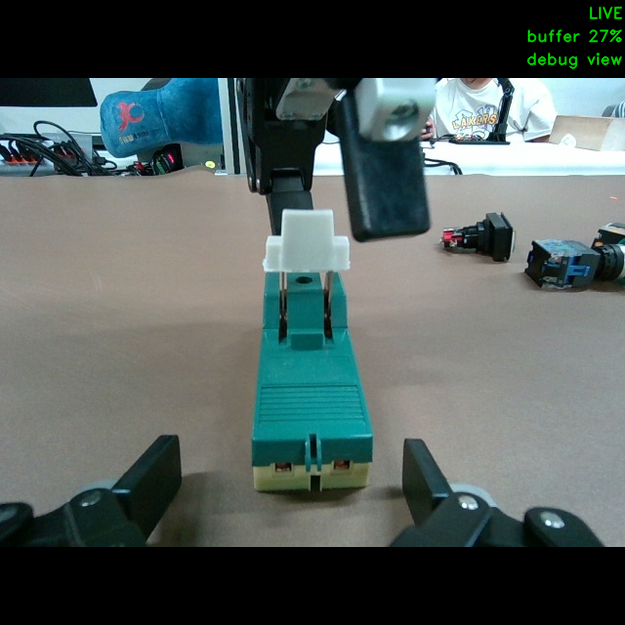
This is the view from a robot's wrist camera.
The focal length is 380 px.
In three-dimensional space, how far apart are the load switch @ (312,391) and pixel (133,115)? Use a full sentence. In the real scene, the load switch @ (312,391) and pixel (133,115) are separated by 70.6 centimeters, point to point.
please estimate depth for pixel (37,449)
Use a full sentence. Looking through the camera, pixel (37,449) is about 15.8 centimeters away.
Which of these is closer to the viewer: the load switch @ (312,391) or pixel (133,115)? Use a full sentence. Looking at the load switch @ (312,391) and pixel (133,115), what sits nearer the lens is the load switch @ (312,391).
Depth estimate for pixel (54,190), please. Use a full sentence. The depth at pixel (54,190) is 55.6 centimeters.
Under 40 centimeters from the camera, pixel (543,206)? No.
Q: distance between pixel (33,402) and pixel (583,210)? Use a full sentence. The straight-line distance between pixel (33,402) and pixel (583,210) is 63.2 centimeters.
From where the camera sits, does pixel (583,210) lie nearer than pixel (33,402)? No.
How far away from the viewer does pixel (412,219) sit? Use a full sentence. The range from the camera to pixel (412,219) is 11.9 centimeters.
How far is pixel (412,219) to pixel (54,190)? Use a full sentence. In the real scene, pixel (412,219) and pixel (54,190) are separated by 62.5 centimeters, point to point.
